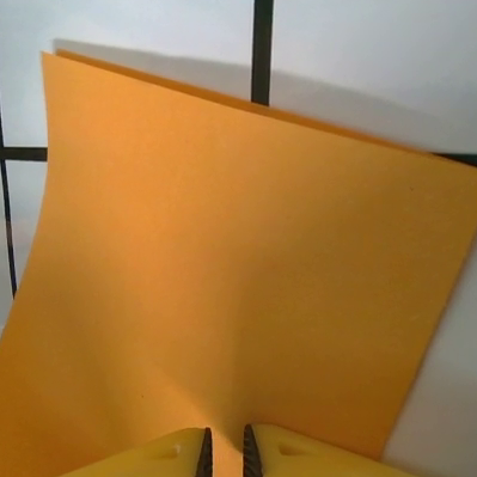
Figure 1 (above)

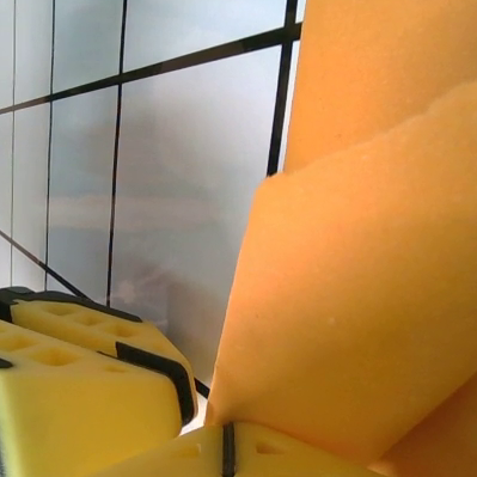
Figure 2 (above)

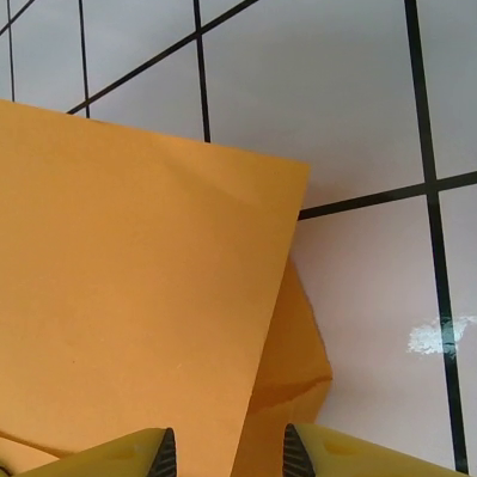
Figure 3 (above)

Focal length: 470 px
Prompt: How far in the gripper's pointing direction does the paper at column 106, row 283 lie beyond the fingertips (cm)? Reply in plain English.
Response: The paper at column 106, row 283 is 5.4 cm ahead.

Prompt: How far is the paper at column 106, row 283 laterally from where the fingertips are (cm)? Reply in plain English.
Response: 3.5 cm left, more or less.

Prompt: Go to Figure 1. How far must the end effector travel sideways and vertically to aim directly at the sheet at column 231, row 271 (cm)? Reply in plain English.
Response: 0.0 cm right and 3.4 cm up to line up with the sheet at column 231, row 271.

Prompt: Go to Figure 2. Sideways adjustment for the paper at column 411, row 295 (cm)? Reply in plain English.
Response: 2.8 cm right.

